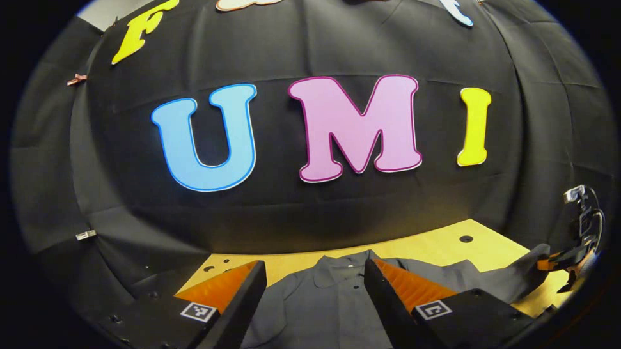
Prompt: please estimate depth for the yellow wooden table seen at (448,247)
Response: 54.1 centimetres

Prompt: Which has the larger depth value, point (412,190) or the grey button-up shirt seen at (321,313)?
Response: Point (412,190)

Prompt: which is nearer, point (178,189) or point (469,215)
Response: Point (178,189)

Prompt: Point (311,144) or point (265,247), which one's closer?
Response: Point (311,144)

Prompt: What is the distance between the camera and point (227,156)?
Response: 52.3 centimetres

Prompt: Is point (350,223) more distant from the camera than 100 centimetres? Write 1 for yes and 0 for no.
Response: 0

